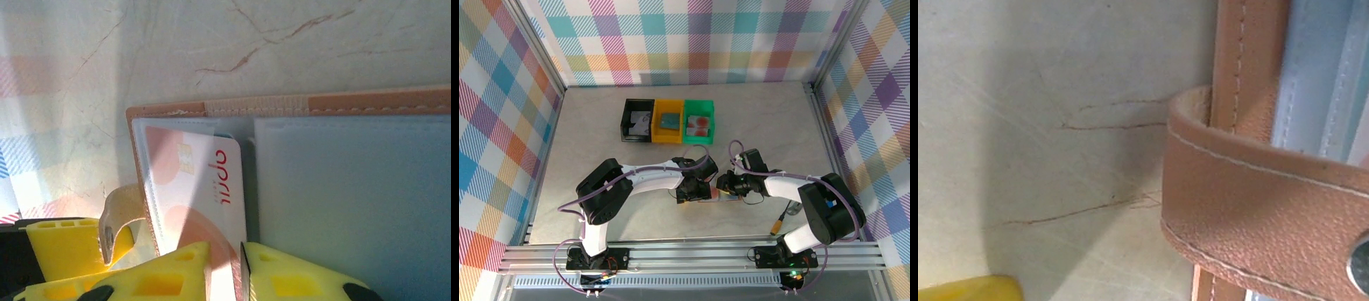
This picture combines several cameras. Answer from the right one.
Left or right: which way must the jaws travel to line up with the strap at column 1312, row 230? Right.
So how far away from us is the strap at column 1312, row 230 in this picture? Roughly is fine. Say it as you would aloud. Five centimetres.
